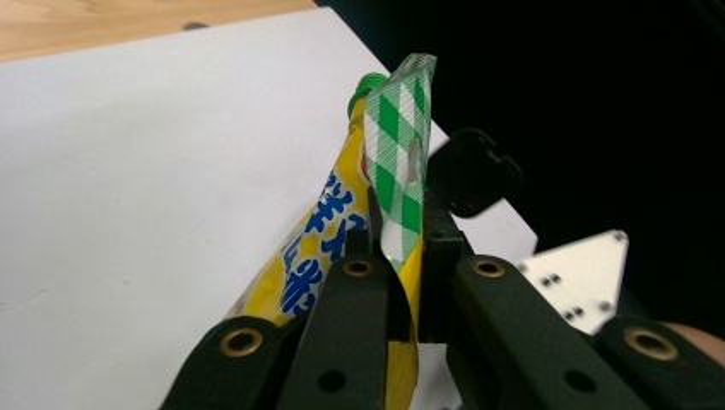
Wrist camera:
Q1. Find which of pixel 31,323 and pixel 238,65 lies farther from the camera.
A1. pixel 238,65

Q2. Quick one: depth of pixel 38,204?
A2. 24.4 centimetres

Q3. What's the z-distance of pixel 558,308 from the camera?
A3. 21.8 centimetres

Q4. In this picture, how far from the camera is pixel 55,144?
A4. 26.8 centimetres

Q5. Pixel 76,158 — depth?
A5. 27.1 centimetres

Q6. At what distance from the camera does pixel 260,149 appear?
A6. 37.3 centimetres

Q7. How much distance lies between pixel 76,158 and pixel 55,144, point to point?
A7. 1.6 centimetres

